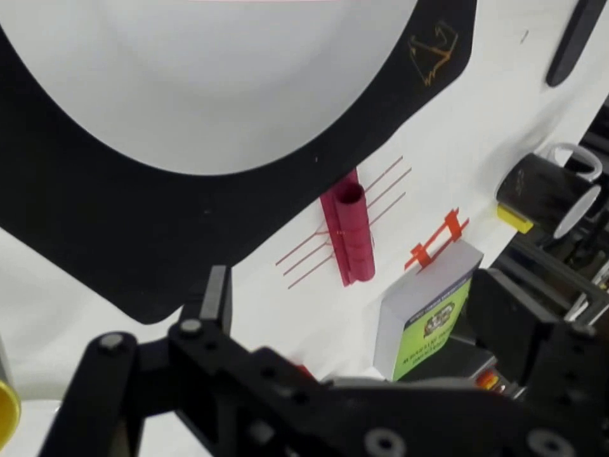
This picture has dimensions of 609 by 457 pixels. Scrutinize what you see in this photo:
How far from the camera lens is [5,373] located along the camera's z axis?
0.175m

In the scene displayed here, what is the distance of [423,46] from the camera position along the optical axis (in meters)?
0.372

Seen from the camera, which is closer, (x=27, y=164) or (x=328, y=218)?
(x=27, y=164)

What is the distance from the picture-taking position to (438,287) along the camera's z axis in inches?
28.62

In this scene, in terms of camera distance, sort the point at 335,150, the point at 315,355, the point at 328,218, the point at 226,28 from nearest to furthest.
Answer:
the point at 226,28 < the point at 335,150 < the point at 328,218 < the point at 315,355

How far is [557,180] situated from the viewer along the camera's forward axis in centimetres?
64.8

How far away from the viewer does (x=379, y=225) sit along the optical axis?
0.507 m

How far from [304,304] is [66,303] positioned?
0.273 meters

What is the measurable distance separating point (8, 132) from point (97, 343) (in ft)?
0.521

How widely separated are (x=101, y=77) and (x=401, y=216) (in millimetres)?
394

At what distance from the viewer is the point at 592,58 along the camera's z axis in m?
0.625

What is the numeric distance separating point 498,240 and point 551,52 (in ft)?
1.302

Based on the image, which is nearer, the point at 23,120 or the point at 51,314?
the point at 23,120

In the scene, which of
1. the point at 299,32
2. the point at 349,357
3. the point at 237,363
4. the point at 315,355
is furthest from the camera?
the point at 349,357

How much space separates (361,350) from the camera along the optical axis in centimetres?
77.2

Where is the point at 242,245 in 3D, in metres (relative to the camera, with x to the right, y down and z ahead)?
(-0.051, 0.014, 0.374)

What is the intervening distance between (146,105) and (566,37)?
1.666 ft

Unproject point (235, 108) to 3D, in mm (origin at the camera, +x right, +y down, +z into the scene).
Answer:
(-40, -68, 263)

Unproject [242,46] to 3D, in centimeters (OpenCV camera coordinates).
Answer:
(-3.4, -9.9, 25.0)

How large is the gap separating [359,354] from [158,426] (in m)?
0.390

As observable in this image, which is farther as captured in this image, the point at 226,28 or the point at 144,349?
the point at 226,28

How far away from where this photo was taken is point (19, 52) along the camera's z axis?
0.173m

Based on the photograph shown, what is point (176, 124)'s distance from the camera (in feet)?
0.791
